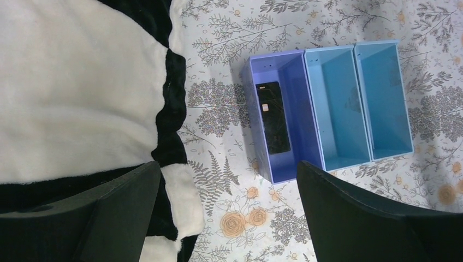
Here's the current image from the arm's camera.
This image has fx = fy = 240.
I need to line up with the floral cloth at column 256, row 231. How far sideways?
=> 4.0 centimetres right.
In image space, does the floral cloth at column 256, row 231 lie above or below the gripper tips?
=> Below.
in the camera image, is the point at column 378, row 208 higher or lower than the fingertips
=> Lower.
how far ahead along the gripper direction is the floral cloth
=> Roughly 3.7 centimetres.
